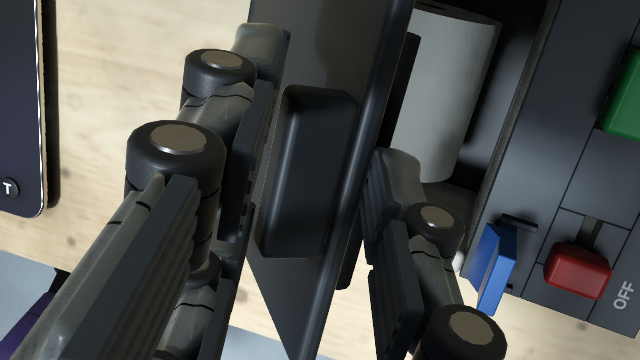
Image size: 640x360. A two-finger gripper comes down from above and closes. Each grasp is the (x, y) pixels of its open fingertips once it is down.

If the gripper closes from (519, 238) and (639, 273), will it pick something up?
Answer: No

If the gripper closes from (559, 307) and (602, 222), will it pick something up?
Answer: Yes

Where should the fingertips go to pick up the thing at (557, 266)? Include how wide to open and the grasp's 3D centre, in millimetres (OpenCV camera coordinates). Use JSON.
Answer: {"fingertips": [[560, 302], [589, 224]], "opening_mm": 39, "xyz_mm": [110, 36, 255]}

